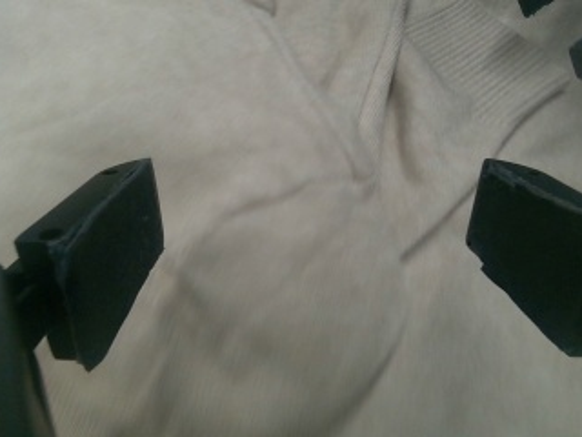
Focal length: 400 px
(1) dist pixel (x=208, y=117) to pixel (x=384, y=250)?
A: 17.4 cm B: 9.7 cm
Solution: B: 9.7 cm
(2) So how far is pixel (x=570, y=319) from pixel (x=350, y=348)?
A: 4.6 cm B: 8.0 cm C: 2.7 cm
Solution: B: 8.0 cm
(3) What's nearer the camera in this picture, pixel (x=200, y=334) or pixel (x=337, y=35)?
A: pixel (x=200, y=334) B: pixel (x=337, y=35)
Solution: A: pixel (x=200, y=334)
(4) In this picture, how far from the camera is pixel (x=208, y=117)?
A: 64.7 cm B: 17.9 cm C: 42.2 cm D: 27.5 cm
Solution: B: 17.9 cm
(5) Pixel (x=570, y=319) and pixel (x=13, y=17): which is further from the camera?
A: pixel (x=570, y=319) B: pixel (x=13, y=17)
Solution: B: pixel (x=13, y=17)
